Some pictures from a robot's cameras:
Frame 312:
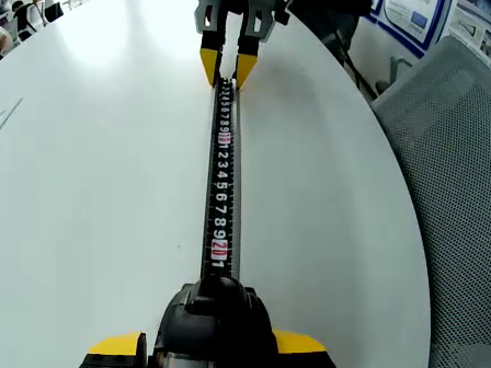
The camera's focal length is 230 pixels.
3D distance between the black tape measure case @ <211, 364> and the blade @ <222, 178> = 14.5 cm
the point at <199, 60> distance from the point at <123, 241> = 27.8 cm
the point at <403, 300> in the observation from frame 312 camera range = 15.2 cm
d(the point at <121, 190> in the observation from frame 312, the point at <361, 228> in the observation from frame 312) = 20.7 cm
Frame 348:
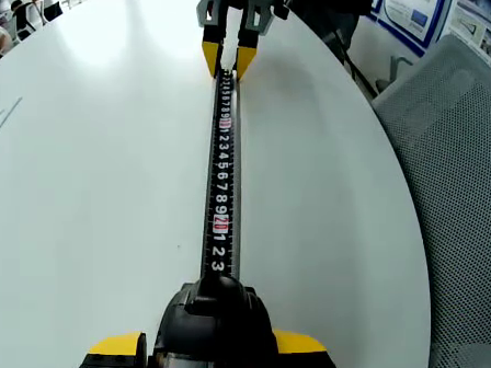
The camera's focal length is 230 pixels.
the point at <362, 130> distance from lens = 25.7 cm
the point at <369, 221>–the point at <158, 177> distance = 18.9 cm
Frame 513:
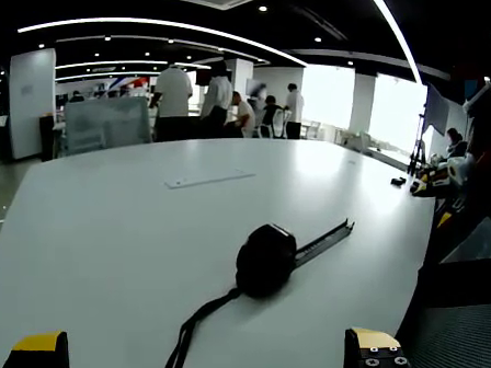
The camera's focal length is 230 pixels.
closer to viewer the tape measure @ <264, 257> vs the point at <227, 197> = the tape measure @ <264, 257>
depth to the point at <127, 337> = 18.8 cm
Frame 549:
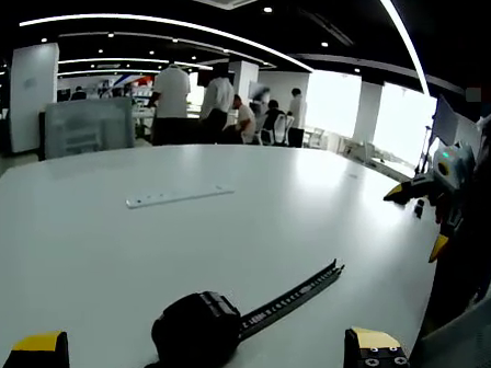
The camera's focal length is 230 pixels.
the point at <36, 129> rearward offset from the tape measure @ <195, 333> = 316.3 cm
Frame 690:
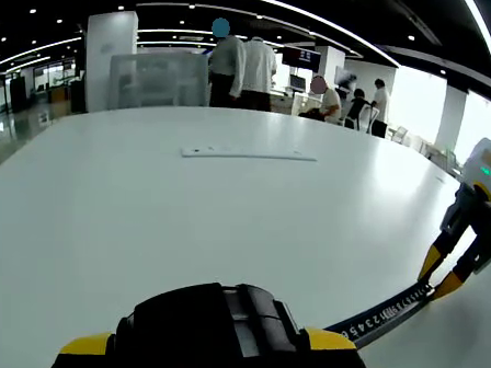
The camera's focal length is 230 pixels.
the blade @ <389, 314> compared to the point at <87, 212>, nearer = the blade @ <389, 314>
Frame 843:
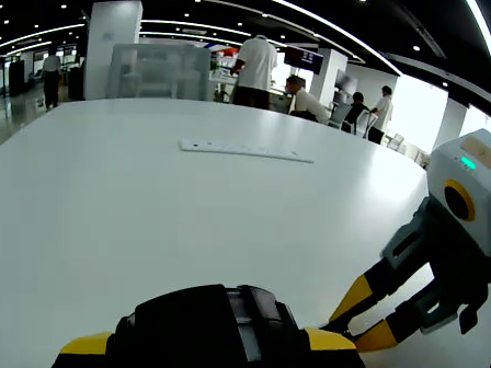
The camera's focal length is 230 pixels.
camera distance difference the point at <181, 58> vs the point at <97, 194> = 70.7 cm
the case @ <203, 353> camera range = 5.5 cm
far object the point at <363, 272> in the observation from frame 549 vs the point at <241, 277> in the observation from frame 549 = the point at <363, 272> in the observation from frame 549
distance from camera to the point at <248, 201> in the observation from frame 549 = 60.2 cm
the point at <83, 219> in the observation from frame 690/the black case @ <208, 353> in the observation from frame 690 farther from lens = the point at <83, 219> in the observation from frame 690
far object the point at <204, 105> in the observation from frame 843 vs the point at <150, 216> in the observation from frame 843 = the point at <204, 105> in the observation from frame 843
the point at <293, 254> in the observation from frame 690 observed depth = 22.4 cm
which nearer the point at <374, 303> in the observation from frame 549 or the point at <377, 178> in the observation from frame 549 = the point at <374, 303> in the observation from frame 549
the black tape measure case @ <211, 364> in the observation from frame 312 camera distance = 5.6 cm
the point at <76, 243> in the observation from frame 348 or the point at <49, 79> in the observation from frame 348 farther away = the point at <49, 79> in the observation from frame 348
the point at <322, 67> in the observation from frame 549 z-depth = 585.1 cm
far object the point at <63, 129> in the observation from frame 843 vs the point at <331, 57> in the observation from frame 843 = the point at <331, 57> in the observation from frame 843
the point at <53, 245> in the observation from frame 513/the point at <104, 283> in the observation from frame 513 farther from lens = the point at <53, 245> in the observation from frame 513
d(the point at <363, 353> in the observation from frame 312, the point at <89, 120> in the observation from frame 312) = 35.5 cm
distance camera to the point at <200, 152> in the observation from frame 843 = 41.4 cm
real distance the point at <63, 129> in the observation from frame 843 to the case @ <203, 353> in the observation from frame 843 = 58.6 cm
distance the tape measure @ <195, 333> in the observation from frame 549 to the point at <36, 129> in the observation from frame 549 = 547.4 cm
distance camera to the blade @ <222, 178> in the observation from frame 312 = 18.7 cm
